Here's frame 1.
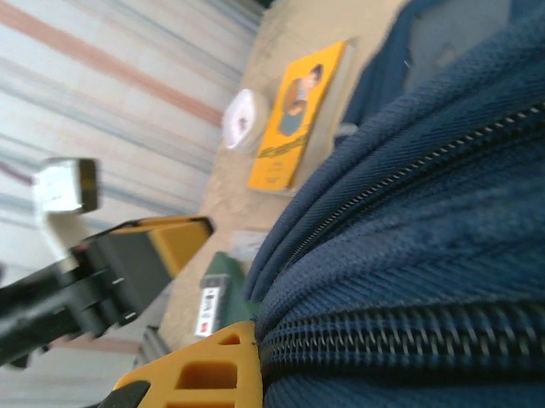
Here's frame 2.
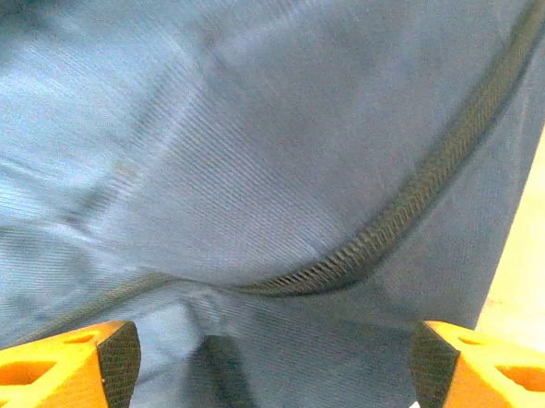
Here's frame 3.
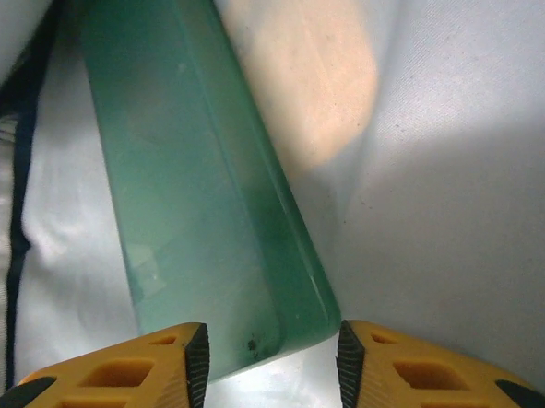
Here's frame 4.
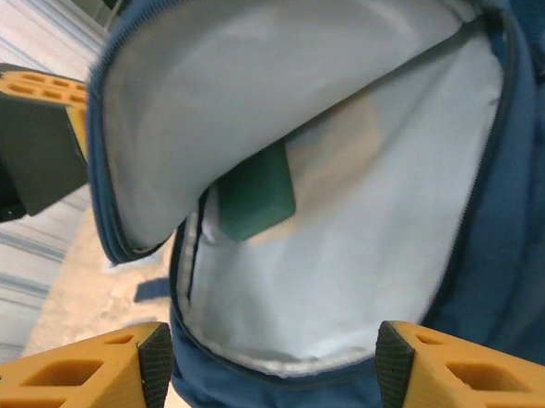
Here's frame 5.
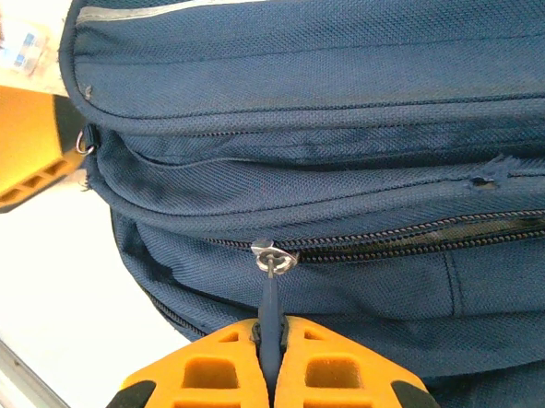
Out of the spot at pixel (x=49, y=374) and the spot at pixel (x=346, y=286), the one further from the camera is the spot at pixel (x=49, y=374).
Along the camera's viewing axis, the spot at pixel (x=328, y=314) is thirteen centimetres out.
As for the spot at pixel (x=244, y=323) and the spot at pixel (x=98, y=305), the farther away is the spot at pixel (x=98, y=305).
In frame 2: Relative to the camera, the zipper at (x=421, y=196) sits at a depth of eleven centimetres.
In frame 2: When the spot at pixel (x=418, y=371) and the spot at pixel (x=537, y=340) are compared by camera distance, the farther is the spot at pixel (x=537, y=340).
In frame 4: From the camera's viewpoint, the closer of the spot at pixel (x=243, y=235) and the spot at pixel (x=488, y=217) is the spot at pixel (x=488, y=217).
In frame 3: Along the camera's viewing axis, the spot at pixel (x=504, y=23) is seven centimetres out.
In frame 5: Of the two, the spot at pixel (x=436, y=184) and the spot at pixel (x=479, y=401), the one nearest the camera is the spot at pixel (x=436, y=184).
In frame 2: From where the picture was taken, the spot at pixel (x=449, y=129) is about eleven centimetres away.
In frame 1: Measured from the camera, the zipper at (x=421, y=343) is five centimetres away.
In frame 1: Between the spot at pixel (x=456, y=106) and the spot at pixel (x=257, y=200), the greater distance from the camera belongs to the spot at pixel (x=257, y=200).
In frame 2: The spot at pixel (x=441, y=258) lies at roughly twelve centimetres from the camera.
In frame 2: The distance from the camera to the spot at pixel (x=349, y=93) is ten centimetres.
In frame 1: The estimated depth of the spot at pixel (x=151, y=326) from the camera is seventy-seven centimetres.
